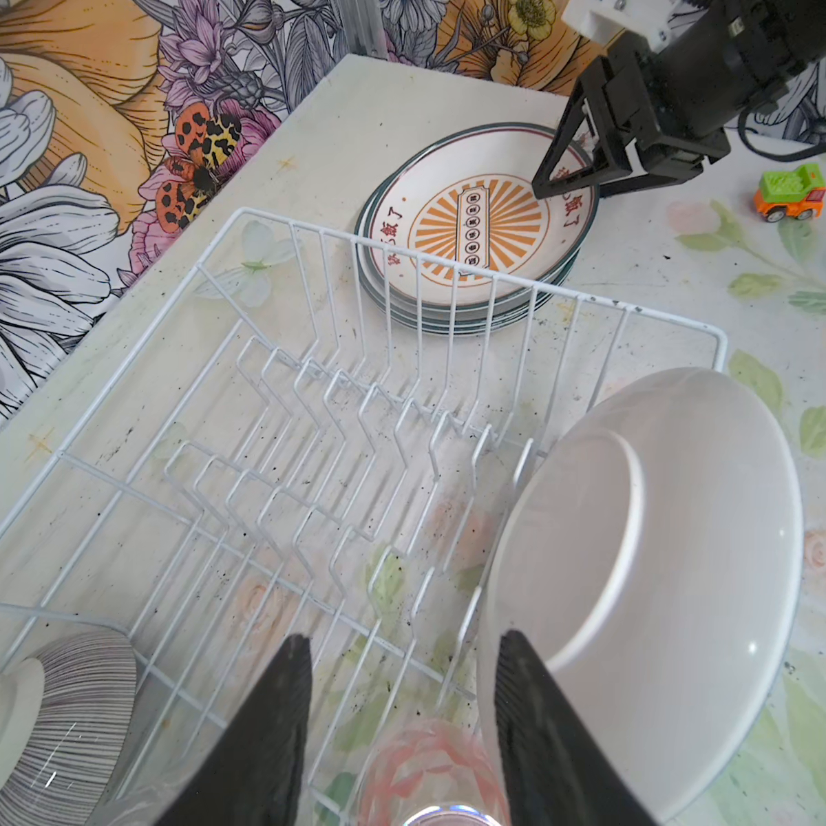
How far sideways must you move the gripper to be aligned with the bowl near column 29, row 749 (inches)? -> That's 7.7 in left.
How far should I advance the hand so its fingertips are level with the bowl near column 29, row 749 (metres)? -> Still 0.082 m.
